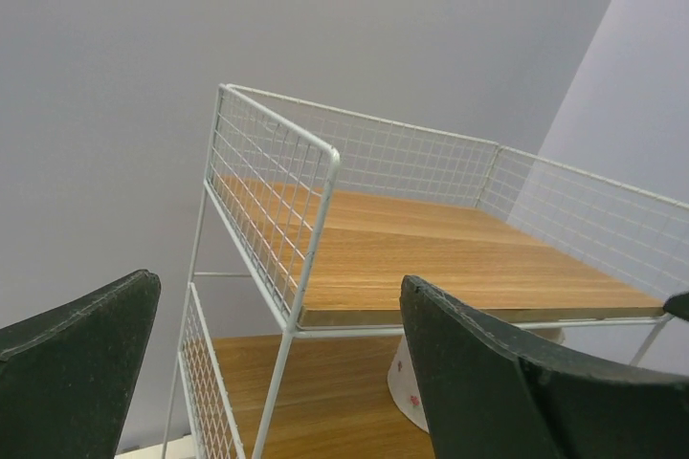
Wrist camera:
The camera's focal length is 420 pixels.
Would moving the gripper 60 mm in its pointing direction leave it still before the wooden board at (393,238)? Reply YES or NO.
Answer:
YES
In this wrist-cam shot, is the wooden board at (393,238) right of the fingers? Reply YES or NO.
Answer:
YES
